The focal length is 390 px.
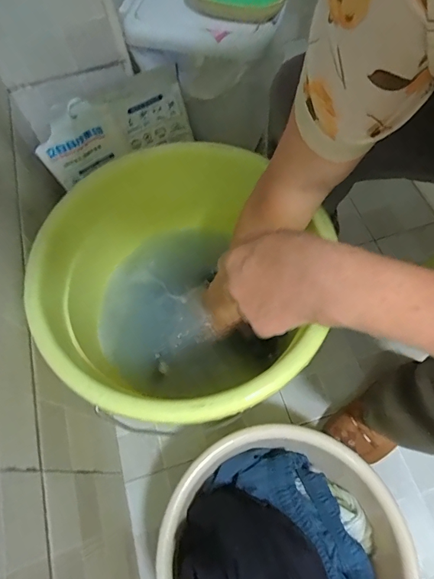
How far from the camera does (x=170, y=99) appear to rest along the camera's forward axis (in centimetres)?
68.0

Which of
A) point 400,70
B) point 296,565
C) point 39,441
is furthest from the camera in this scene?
point 296,565

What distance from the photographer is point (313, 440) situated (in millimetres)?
559

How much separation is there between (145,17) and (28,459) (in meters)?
0.67

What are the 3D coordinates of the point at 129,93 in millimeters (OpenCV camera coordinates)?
(-146, -328, 650)

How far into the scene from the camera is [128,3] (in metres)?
0.65

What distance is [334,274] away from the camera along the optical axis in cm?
25.3

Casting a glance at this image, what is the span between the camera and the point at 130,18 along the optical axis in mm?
634

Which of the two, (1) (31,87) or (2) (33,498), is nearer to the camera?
(2) (33,498)

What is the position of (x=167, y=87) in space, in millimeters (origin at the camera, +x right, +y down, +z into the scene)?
(-84, -344, 662)

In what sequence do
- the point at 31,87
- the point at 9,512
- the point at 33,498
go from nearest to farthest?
the point at 9,512 → the point at 33,498 → the point at 31,87

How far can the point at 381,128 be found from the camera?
0.32 meters

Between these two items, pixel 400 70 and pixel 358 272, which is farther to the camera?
pixel 400 70

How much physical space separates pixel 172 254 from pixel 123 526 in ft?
1.35

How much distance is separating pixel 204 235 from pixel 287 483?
385 millimetres

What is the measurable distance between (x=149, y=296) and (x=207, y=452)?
0.24m

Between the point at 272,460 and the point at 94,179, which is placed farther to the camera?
the point at 272,460

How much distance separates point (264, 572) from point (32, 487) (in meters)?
0.29

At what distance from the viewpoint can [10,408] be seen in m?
0.38

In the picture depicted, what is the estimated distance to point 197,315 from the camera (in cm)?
58.8

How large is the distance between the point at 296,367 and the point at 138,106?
533 millimetres

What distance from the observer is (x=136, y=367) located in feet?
1.84

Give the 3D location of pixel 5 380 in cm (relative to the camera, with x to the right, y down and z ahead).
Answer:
(-21.1, 9.0, 38.6)
